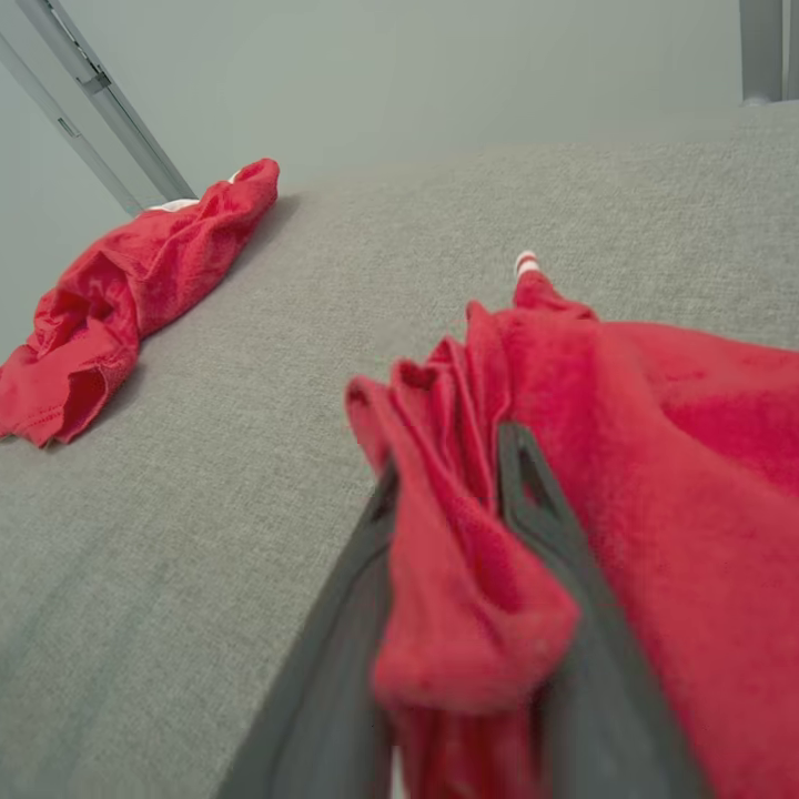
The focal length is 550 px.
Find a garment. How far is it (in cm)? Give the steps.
Location: (158, 262)
Opposite edges: (81, 255), (160, 327)
Size in pixels = √((160 − 81)² + (327 − 255)²) = 107 px
True size ≈ 6.6 cm
Distance from the camera = focal length × true size ÷ size in pixels = 550 × 6.6 ÷ 107 = 33.9 cm
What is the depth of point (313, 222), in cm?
39.2
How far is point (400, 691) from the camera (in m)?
0.062
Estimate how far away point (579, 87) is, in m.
0.632
